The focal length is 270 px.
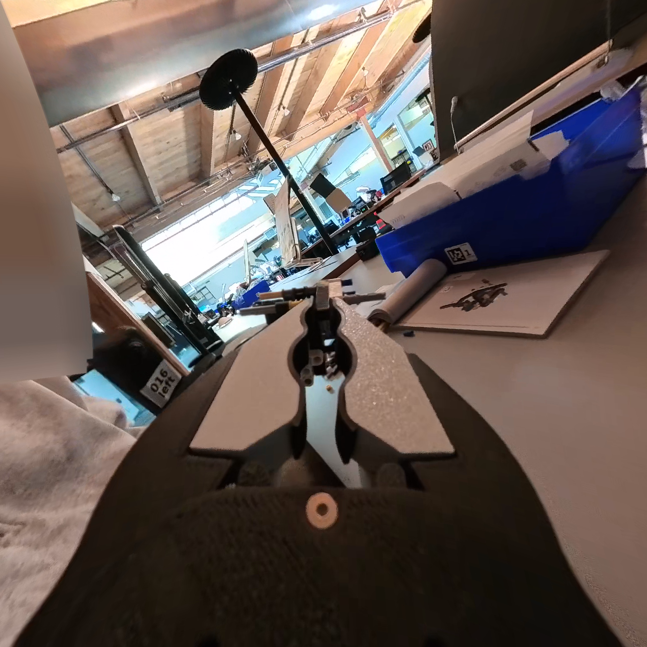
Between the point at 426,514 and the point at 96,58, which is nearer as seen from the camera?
the point at 426,514

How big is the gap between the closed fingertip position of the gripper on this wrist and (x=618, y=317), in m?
0.216

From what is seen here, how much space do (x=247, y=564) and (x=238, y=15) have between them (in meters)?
3.410

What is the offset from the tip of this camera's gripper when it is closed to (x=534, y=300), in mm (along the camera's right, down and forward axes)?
(201, -8, 106)

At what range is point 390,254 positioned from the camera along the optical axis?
1.621 feet

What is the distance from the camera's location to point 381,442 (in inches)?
2.58

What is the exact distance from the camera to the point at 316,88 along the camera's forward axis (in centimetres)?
494.0

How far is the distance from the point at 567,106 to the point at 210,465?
21.60 inches

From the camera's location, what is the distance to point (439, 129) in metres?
0.520

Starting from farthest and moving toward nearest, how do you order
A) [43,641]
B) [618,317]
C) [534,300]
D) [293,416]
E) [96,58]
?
[96,58] > [534,300] > [618,317] > [293,416] > [43,641]

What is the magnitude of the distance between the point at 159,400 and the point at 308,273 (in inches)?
50.51

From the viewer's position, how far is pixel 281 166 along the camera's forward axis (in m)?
1.757

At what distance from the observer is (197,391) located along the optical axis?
0.079m

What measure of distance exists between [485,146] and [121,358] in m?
0.418

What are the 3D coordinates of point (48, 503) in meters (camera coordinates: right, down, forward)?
(-0.202, 0.132, 0.199)

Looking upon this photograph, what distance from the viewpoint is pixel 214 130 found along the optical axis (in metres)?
4.342

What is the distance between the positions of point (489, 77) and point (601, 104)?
0.530 ft

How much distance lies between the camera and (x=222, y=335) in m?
1.506

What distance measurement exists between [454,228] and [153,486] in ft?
1.345

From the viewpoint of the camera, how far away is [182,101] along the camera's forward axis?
10.401ft

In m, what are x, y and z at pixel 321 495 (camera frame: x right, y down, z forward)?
(0.000, 0.033, 0.053)

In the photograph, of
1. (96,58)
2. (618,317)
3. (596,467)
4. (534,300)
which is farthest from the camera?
(96,58)

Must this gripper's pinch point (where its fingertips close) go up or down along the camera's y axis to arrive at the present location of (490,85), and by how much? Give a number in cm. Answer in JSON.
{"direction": "up", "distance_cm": 35.4}

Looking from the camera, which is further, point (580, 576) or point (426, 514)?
point (580, 576)

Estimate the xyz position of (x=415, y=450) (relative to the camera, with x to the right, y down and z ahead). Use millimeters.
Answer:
(22, 30, 64)

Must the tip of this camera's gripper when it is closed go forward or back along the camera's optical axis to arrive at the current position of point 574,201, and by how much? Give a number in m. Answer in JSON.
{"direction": "forward", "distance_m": 0.111}

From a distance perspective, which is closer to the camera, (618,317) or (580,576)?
(580,576)
